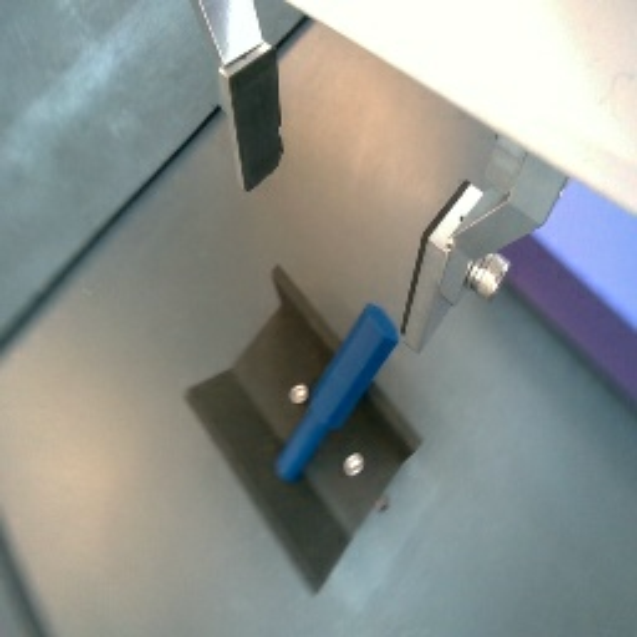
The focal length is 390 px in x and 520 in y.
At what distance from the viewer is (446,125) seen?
1.067 ft

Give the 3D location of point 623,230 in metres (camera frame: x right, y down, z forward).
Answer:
(0.188, -0.040, 0.232)

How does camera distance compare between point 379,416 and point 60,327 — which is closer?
point 379,416

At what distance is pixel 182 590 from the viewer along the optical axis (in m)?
0.250

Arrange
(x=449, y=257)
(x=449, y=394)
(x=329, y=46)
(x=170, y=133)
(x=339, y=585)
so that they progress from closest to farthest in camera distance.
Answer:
(x=449, y=257) → (x=339, y=585) → (x=449, y=394) → (x=170, y=133) → (x=329, y=46)

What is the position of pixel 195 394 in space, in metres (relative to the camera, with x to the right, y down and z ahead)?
(-0.074, 0.036, 0.246)

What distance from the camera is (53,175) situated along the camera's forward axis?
0.298 meters

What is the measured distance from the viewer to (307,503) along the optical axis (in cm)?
24.1

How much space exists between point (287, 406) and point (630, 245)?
0.225 meters

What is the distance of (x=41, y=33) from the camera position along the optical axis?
0.919ft

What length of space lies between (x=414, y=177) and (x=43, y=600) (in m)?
0.350

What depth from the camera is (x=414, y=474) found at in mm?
257

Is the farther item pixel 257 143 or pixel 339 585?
pixel 339 585

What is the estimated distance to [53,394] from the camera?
0.957 feet

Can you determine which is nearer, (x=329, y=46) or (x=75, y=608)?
(x=75, y=608)

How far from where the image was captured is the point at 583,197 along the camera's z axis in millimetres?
240

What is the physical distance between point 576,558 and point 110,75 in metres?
0.415

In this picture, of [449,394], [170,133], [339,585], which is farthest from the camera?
[170,133]

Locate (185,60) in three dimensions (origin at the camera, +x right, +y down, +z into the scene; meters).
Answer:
(-0.106, -0.162, 0.324)

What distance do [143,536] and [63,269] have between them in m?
0.174

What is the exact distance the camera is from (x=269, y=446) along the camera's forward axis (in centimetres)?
25.3

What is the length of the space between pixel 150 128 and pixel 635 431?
1.294 ft

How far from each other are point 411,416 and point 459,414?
3.2 cm
